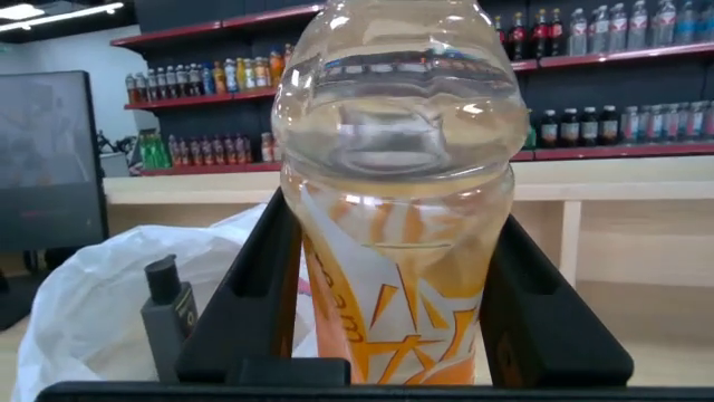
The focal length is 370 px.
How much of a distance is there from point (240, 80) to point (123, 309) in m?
1.727

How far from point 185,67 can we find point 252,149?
0.549m

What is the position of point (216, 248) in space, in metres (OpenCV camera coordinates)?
(-0.150, 0.049, 0.395)

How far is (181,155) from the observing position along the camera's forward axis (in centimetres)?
206.5

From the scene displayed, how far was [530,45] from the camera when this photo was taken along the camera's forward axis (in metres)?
1.655

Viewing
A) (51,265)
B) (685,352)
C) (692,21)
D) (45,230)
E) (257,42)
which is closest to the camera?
(685,352)

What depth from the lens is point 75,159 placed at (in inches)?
21.02

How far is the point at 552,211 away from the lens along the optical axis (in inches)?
18.76

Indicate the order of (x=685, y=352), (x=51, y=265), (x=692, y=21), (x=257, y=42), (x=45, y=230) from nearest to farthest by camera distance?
1. (x=685, y=352)
2. (x=45, y=230)
3. (x=51, y=265)
4. (x=692, y=21)
5. (x=257, y=42)

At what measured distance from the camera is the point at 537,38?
63.78 inches

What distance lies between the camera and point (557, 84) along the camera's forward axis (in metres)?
1.800

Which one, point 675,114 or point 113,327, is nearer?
point 113,327

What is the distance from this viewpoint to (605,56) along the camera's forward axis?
1.551 meters

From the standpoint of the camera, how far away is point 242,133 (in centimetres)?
216.1

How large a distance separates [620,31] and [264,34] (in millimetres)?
1627

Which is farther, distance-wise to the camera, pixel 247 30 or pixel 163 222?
pixel 247 30

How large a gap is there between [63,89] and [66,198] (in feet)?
0.515

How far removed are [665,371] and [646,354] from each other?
23 millimetres

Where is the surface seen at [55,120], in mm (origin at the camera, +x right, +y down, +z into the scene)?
(-437, -121, 529)

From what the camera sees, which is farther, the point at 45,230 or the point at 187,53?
the point at 187,53

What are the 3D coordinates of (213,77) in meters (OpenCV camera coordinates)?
(-0.760, -0.665, 1.942)

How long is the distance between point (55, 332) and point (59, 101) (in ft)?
1.169

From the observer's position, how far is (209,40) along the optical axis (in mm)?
1982
